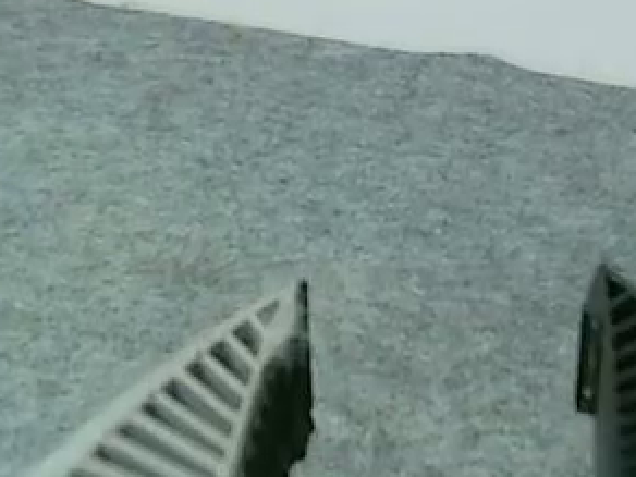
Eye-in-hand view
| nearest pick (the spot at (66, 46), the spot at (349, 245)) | the spot at (349, 245) |
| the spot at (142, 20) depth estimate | 51.1 centimeters |
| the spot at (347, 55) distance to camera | 48.3 centimeters |
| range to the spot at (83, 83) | 46.3 centimeters |
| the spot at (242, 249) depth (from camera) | 37.1 centimeters |
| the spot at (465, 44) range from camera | 48.1 centimeters |
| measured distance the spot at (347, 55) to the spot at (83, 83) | 12.5 centimeters |
